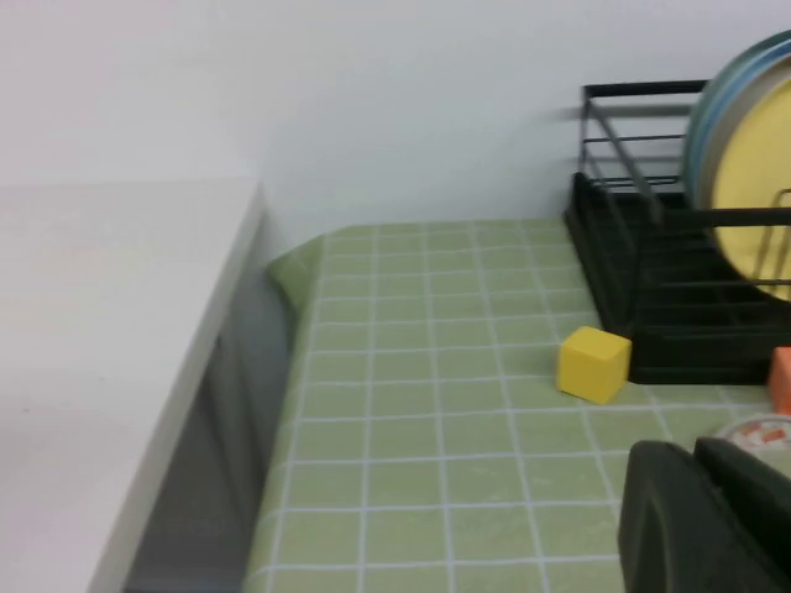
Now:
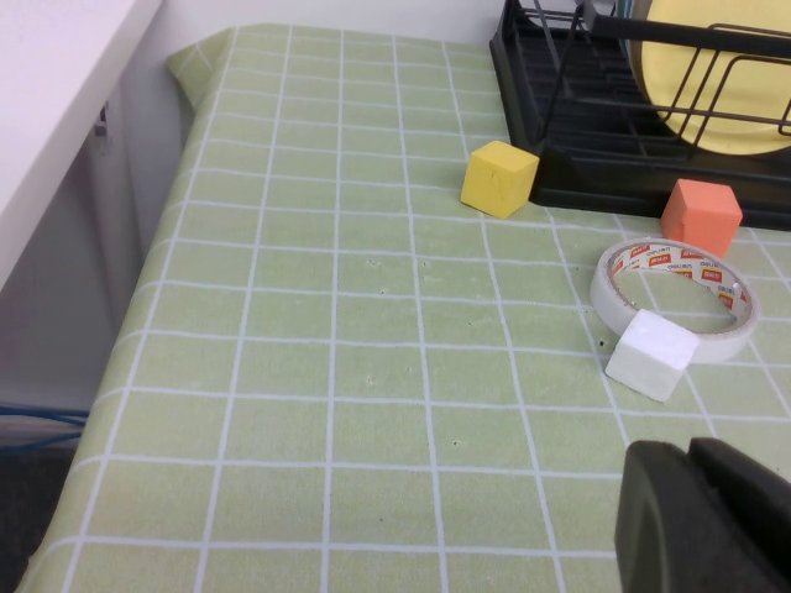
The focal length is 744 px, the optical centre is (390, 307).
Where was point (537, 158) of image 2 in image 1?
[628, 341]
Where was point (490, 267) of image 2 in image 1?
[597, 461]
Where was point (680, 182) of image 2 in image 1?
[779, 350]
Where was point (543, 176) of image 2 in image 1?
[637, 356]
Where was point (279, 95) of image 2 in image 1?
[372, 297]
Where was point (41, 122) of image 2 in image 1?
[167, 365]
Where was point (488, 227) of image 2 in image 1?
[590, 416]
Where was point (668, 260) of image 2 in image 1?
[781, 435]
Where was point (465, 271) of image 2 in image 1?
[572, 467]
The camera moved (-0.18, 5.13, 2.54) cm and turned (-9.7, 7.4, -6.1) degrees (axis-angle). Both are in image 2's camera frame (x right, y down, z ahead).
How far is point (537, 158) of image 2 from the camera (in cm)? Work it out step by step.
Same point in image 1: (628, 341)
Lens distortion: small
Corrected for the turn = (628, 341) rotated by (9.7, -7.4, 6.1) degrees = (528, 235)
Parallax in y = 235 − 158 = 77 px
Pixels from centre = 235 − 307 = -72 px
Depth = (focal length × move down − pixels from centre × move ahead) / parallax = (744 × 5.13 − (-72) × 2.54) / 77 = (3816.72 − (-182.88)) / 77 = 3999.6 / 77 = 51.9 cm
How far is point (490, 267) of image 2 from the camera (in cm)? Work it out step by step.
Same point in image 1: (597, 461)
Lens distortion: small
Corrected for the turn = (597, 461) rotated by (9.7, -7.4, 6.1) degrees = (483, 346)
Parallax in y = 346 − 267 = 79 px
Pixels from centre = 346 − 307 = 39 px
Depth = (focal length × move down − pixels from centre × move ahead) / parallax = (744 × 5.13 − 39 × 2.54) / 79 = (3816.72 − 99.06) / 79 = 3717.66 / 79 = 47.1 cm
